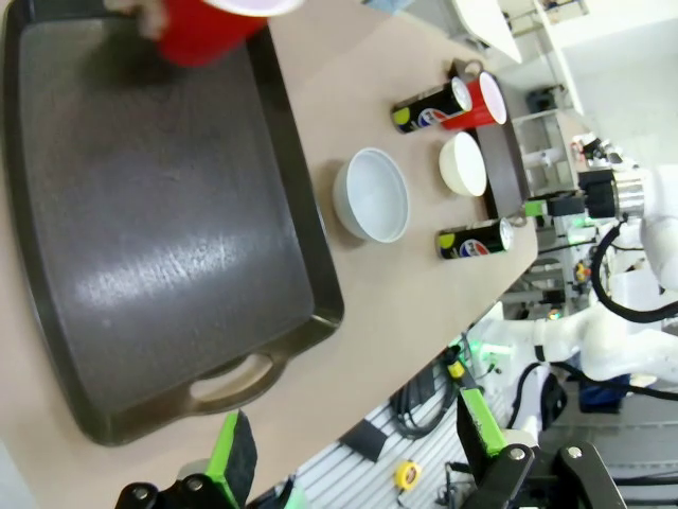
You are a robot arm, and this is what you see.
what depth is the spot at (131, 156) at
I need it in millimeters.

294 mm.

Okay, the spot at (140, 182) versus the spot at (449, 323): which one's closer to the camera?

The spot at (140, 182).

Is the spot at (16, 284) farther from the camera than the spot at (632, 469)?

No.

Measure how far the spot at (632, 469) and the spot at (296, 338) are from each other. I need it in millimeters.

4123 mm.

